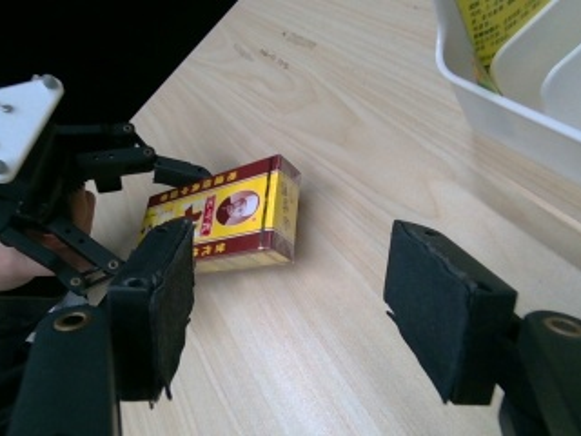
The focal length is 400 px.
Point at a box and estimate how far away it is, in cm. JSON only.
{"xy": [240, 204], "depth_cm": 23.1}
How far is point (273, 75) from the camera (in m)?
0.334
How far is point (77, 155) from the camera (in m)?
0.252
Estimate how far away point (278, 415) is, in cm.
20.2
